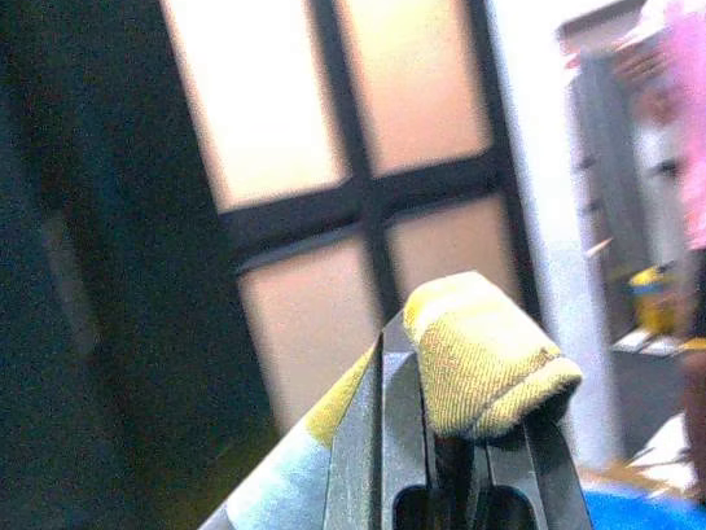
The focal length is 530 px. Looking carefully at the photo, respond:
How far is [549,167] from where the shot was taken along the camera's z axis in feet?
3.41

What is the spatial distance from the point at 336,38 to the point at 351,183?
223mm

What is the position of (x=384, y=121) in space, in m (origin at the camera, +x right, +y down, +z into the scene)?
(0.052, -0.236, 0.850)

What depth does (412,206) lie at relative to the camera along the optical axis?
0.87m

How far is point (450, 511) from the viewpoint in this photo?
0.236 feet

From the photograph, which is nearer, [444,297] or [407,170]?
[444,297]

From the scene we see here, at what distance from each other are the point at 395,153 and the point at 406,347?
0.80 m

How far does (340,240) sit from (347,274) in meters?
0.06

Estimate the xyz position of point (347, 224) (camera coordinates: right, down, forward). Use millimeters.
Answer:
(-7, -64, 823)

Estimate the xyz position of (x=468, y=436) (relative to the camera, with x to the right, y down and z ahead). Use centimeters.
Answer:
(1.6, 2.3, 7.0)

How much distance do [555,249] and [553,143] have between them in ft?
0.72

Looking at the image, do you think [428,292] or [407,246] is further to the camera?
[407,246]

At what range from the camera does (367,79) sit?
2.714 ft

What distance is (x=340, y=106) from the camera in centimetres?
80.3

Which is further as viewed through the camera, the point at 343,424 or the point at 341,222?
the point at 341,222

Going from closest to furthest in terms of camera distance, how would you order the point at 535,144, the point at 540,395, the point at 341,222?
the point at 540,395, the point at 341,222, the point at 535,144

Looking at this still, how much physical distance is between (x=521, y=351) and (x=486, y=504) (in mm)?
21

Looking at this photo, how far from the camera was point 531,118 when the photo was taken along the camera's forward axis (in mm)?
1016

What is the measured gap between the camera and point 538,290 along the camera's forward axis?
997 mm

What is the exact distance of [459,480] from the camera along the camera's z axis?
0.07 meters

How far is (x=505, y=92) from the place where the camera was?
0.98m

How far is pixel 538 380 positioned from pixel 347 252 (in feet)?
2.50

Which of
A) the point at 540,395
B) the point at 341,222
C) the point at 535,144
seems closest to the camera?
the point at 540,395
